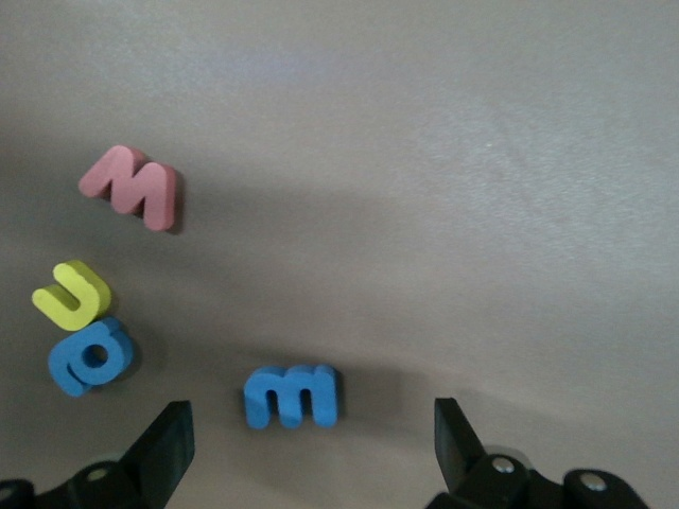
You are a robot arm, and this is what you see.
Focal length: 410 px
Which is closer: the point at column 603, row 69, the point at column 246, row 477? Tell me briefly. It looks like the point at column 603, row 69 is nearer.
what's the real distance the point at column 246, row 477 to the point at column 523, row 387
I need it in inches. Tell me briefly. About 4.9 inches, straight-line.
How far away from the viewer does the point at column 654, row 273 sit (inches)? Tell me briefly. About 6.1 inches from the camera.
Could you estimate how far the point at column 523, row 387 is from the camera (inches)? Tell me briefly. 6.5 inches from the camera.
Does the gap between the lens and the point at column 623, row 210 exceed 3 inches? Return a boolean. true
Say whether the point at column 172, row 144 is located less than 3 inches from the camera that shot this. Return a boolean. false
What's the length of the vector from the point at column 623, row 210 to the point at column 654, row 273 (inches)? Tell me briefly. About 1.1 inches, straight-line.
